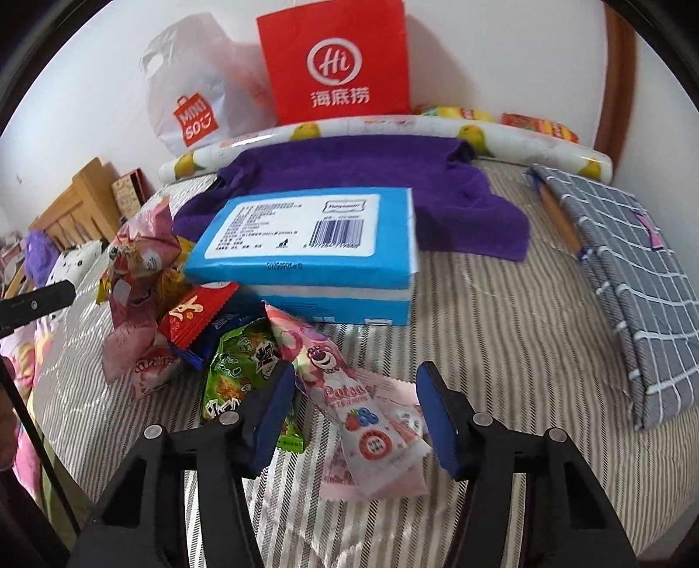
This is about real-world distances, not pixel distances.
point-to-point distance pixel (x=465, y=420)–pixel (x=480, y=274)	0.16 meters
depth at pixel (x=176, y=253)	0.18 meters
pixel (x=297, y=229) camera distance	0.16 meters
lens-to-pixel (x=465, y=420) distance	0.07 meters
